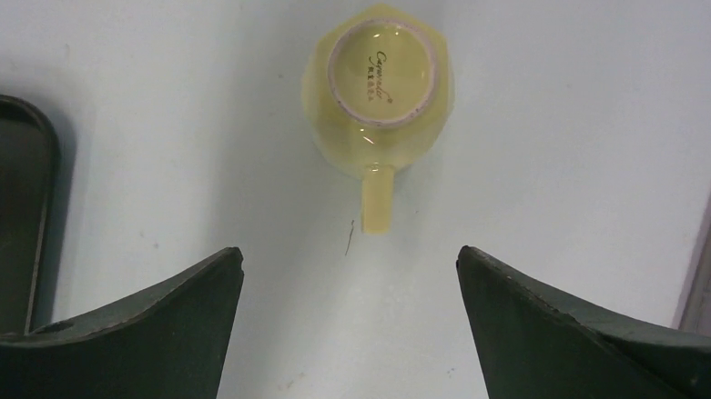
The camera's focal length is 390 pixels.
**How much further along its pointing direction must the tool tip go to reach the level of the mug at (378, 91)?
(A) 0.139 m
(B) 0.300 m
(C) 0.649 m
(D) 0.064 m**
D

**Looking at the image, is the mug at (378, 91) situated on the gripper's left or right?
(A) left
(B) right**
B

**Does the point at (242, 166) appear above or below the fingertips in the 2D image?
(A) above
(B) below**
A

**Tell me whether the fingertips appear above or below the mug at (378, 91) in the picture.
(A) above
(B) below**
B

